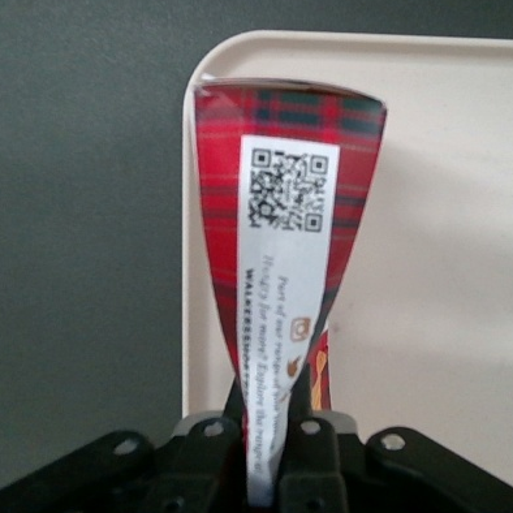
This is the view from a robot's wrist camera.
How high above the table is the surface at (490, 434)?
0.0cm.
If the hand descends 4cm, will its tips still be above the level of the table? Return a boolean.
True.
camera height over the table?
23.0cm.
